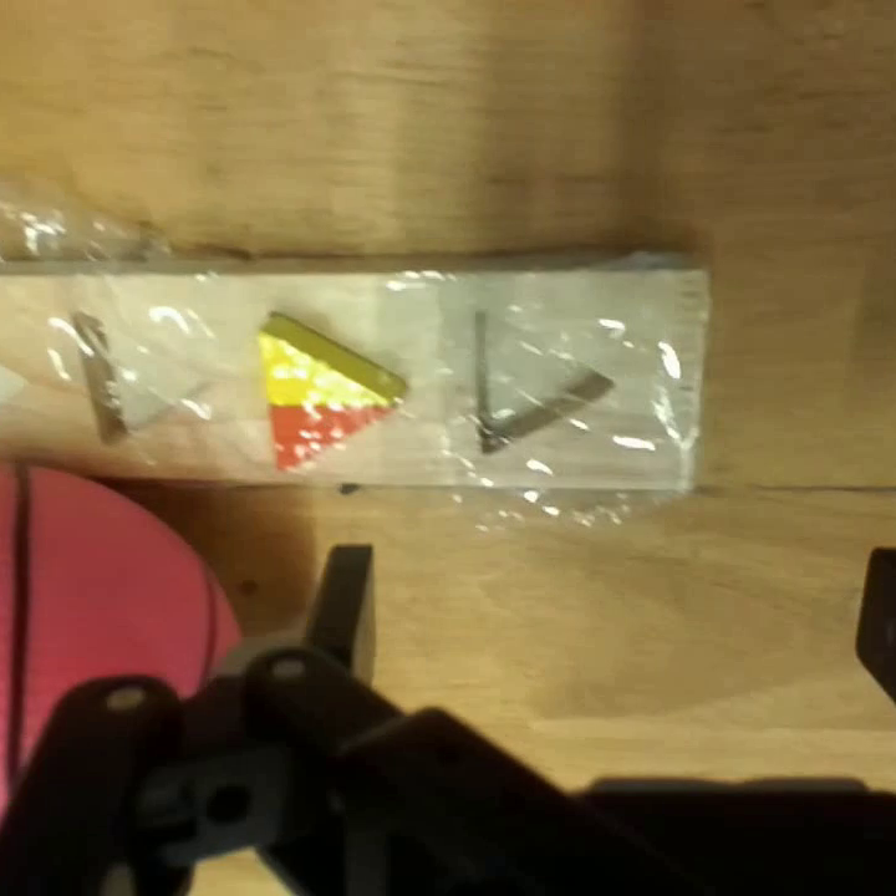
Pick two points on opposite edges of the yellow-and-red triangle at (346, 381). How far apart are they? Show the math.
Actual span ~ 2.9 cm
Opposite edges: (265, 395), (392, 374)
Apparent span = sqrt((392 - 265)**2 + (395 - 374)**2) = 129 px
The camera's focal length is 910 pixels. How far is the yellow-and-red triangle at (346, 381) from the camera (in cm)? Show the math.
Depth = focal length * actual span / apparent span = 910 * 2.9 / 129 = 20.5 cm
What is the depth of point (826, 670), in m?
0.249
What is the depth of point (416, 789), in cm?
8.7
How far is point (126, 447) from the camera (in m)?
0.233
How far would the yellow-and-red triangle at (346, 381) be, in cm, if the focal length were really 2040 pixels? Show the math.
Depth = focal length * actual span / apparent span = 2040 * 2.9 / 129 = 45.9 cm
